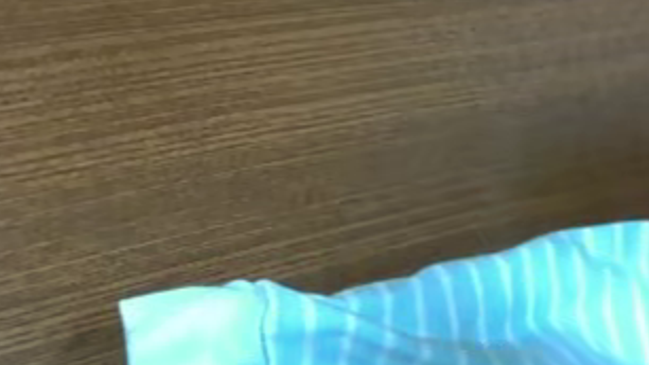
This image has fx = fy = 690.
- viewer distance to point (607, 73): 263 millimetres
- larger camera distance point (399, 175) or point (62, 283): Point (399, 175)
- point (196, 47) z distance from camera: 209 millimetres
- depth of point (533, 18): 263 millimetres
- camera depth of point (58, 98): 188 millimetres
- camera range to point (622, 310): 212 millimetres
